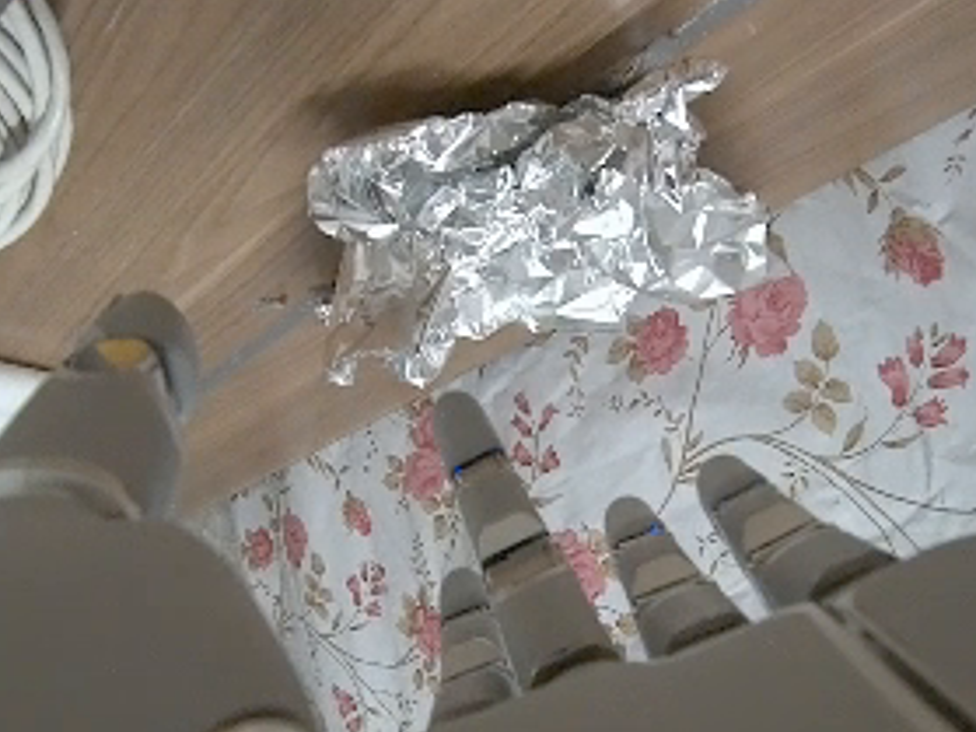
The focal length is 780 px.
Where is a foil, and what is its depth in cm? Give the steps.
Pixel: (536, 215)
Endpoints: (350, 273), (706, 170)
Size in pixels = √((706 - 350)² + (273 - 170)²) = 371 px
Physical size ≈ 16.0 cm
Distance from the camera = focal length × physical size / size in pixels = 780 × 16.0 / 371 = 33.6 cm
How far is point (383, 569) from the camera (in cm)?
86.2
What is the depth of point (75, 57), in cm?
24.3
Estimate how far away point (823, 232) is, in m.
0.545
